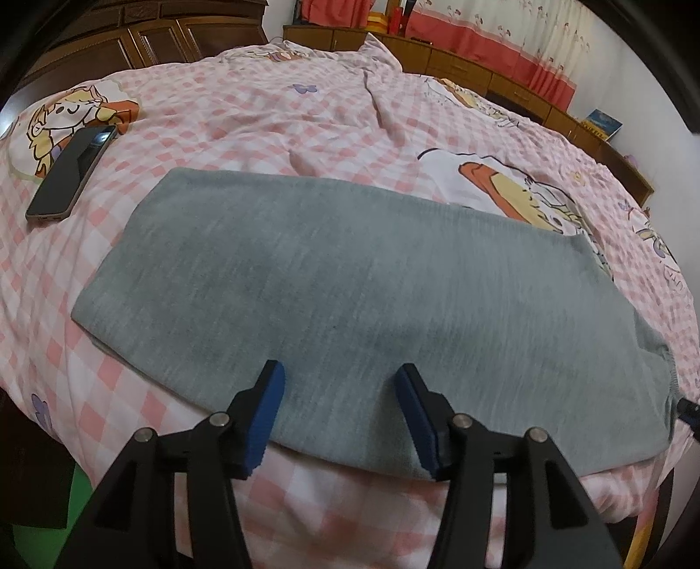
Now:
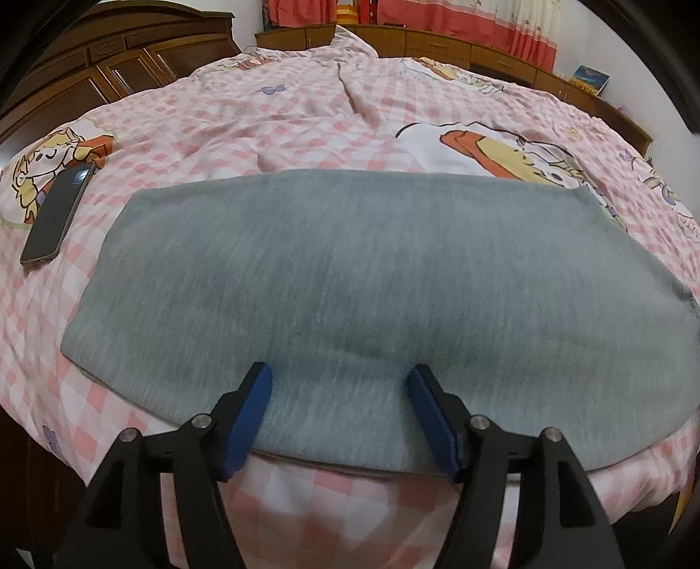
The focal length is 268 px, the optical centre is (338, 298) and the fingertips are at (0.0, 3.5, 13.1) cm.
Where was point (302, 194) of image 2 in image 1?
[346, 205]
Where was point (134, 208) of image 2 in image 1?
[171, 184]
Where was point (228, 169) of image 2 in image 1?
[266, 162]
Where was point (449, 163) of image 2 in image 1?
[465, 195]
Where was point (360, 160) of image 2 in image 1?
[389, 179]
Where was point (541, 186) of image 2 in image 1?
[544, 231]
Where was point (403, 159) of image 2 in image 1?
[428, 185]
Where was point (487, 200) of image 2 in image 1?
[499, 238]
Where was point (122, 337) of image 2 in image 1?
[146, 312]
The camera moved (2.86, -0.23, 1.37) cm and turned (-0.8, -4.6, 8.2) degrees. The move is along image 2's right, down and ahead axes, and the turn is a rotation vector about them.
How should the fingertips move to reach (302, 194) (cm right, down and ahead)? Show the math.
Match in image 1: (346, 205)
Lens distortion: small
With the camera's turn undone = (346, 205) rotated by (0.8, 4.6, -8.2) degrees = (354, 199)
Shift in x = 354 - 302 = 52 px
Pixels from centre = 354 - 338 = 16 px
Depth = (focal length * move right - pixels from centre * move ahead) / shift = (268 * 2.86 - 16 * 1.37) / 52 = (766.48 - 21.92) / 52 = 744.56 / 52 = 14.3 cm
Right of the camera ≈ -2.0 cm
Down from the camera ≈ -5.9 cm
Offset = (right, down, depth) - fingertips = (-2.0, -5.9, 14.3) - (0.0, 3.5, 13.1) = (-2.0, -9.4, 1.2) cm
Between the fingers? no
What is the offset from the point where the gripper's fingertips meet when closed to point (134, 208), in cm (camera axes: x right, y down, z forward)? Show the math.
Match in image 1: (171, 184)
Lens distortion: too large to triangulate
Depth ≈ 14.5 cm
Right of the camera ≈ -14.8 cm
Down from the camera ≈ -6.5 cm
Offset = (right, down, depth) - fingertips = (-14.8, -6.5, 14.5) - (0.0, 3.5, 13.1) = (-14.8, -10.0, 1.4) cm
Between the fingers? no
